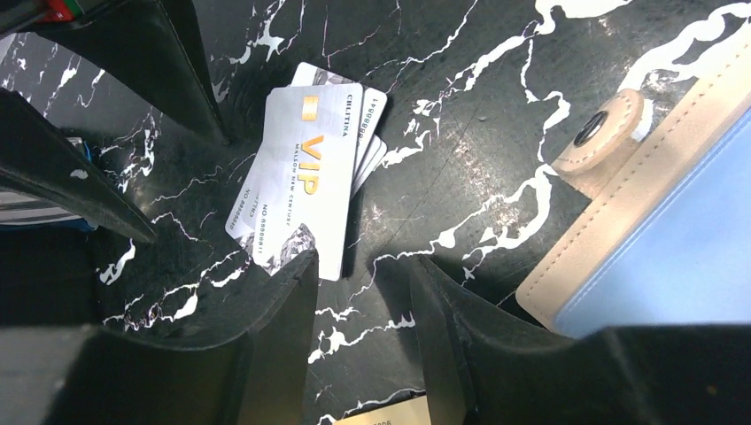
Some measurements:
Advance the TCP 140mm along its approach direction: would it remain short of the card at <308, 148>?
No
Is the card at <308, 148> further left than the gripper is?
Yes
